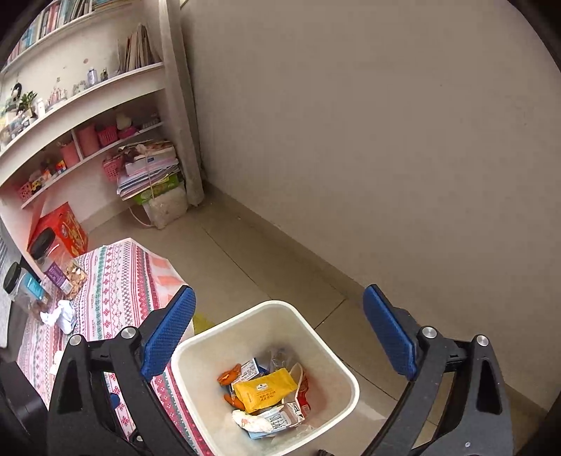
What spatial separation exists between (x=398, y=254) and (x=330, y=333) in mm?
291

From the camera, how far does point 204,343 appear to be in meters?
0.304

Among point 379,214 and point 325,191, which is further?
point 325,191

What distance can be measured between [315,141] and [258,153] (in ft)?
0.791

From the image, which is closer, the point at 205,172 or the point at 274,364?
the point at 274,364

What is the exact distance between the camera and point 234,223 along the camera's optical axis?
37.02 inches

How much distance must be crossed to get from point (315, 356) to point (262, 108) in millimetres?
604

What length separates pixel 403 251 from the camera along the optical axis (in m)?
0.413

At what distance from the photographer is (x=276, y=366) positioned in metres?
0.402

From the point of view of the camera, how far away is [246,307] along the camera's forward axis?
626 mm

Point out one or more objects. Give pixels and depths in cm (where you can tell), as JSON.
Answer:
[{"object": "red box", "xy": [60, 228]}, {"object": "yellow packet", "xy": [265, 388], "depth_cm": 36.0}, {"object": "orange peel", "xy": [230, 377], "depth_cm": 38.5}, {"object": "bin", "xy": [267, 305], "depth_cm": 34.3}]

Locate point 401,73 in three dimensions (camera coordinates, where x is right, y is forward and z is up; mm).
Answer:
(200, 246, 257)

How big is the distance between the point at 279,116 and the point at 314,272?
0.489 m

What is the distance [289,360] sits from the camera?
1.321 feet

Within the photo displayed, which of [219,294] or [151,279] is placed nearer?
[151,279]

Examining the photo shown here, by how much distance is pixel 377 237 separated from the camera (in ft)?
1.494

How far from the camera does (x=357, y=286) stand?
1.883 feet

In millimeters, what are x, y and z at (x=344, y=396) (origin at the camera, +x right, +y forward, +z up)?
(95, 239, -249)
